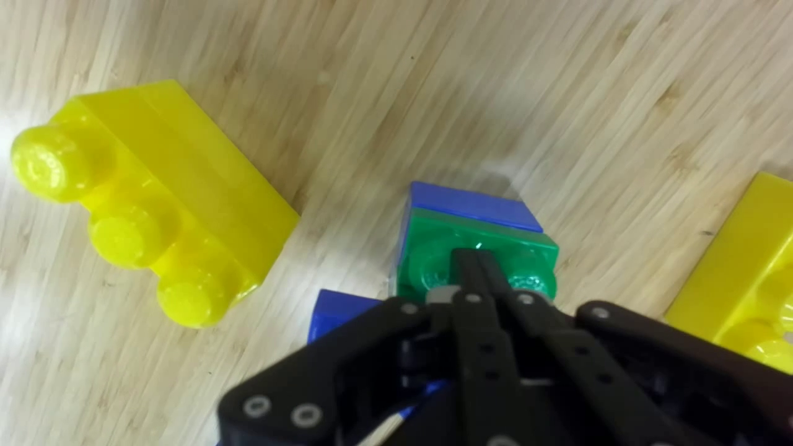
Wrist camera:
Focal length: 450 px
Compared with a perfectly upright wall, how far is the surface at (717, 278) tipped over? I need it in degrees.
~1 deg
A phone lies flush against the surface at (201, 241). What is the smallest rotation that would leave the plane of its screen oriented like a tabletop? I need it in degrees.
~33 deg
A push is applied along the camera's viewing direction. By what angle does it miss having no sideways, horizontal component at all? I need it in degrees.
~23 deg
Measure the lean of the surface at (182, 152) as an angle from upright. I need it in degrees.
~2 deg
